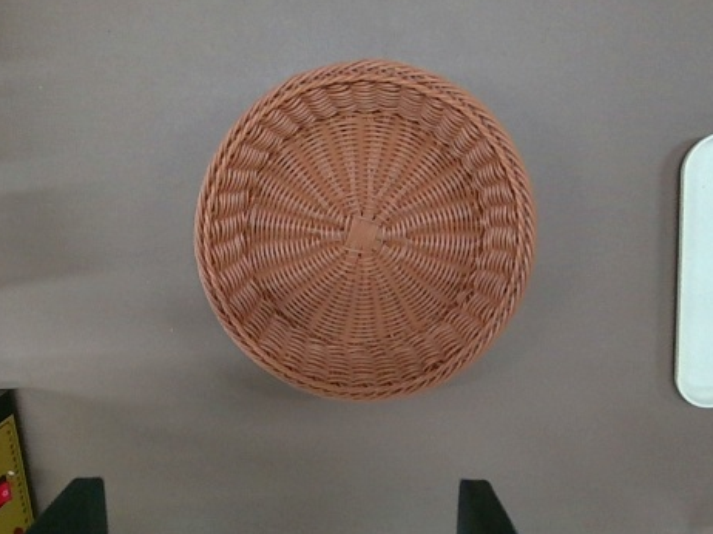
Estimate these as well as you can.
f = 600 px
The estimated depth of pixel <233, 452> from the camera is 606 millimeters.
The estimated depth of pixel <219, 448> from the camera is 604 millimeters.
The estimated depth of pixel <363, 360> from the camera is 565 millimeters.
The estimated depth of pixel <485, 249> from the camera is 553 millimeters.
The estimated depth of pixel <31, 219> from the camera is 562 millimeters.
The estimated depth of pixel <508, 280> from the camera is 529 millimeters.
